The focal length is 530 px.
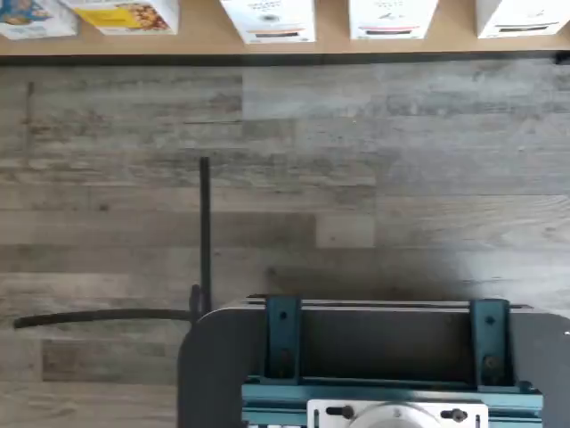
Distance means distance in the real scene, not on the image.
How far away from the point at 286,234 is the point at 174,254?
21.6 centimetres

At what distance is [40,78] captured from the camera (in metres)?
1.039

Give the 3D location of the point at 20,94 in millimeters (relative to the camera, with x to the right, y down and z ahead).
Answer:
(-524, -248, 1043)

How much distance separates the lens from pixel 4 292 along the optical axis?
3.446 feet

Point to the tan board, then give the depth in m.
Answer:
[196,39], 0.929 m

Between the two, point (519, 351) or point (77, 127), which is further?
point (77, 127)

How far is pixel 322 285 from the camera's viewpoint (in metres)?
0.973

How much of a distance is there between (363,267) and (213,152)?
349 millimetres

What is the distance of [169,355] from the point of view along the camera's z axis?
1012 millimetres

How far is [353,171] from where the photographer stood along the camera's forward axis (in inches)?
38.07

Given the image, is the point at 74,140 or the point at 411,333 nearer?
the point at 411,333

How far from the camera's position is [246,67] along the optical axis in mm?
993

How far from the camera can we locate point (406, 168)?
95.6cm

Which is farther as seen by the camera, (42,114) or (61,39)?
(42,114)

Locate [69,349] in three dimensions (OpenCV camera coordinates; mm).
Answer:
(-427, 240, 1037)

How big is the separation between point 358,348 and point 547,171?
0.519 m

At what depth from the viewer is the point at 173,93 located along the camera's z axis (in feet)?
3.310

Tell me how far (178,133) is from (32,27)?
11.55 inches
